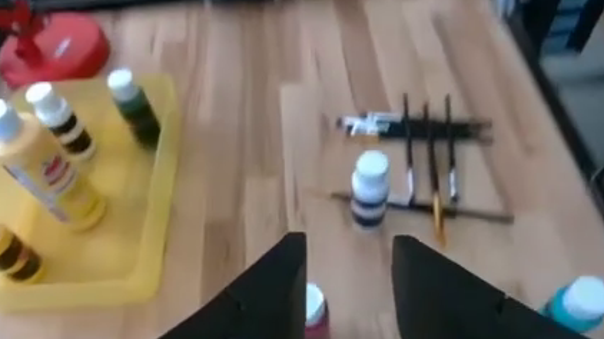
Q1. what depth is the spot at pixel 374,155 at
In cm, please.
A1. The depth of the spot at pixel 374,155 is 40.4 centimetres.

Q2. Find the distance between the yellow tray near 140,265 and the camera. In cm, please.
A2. Relative to the camera, the yellow tray near 140,265 sits at a depth of 39.7 centimetres.

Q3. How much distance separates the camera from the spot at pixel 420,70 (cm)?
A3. Seen from the camera, the spot at pixel 420,70 lies at a depth of 60.1 centimetres.

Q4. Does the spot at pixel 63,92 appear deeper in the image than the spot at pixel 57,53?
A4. no

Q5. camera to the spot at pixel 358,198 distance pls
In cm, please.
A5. The spot at pixel 358,198 appears at a camera distance of 42.1 centimetres.

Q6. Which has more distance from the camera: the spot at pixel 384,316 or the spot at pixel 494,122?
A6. Comparing the spot at pixel 494,122 with the spot at pixel 384,316, the object at greater depth is the spot at pixel 494,122.

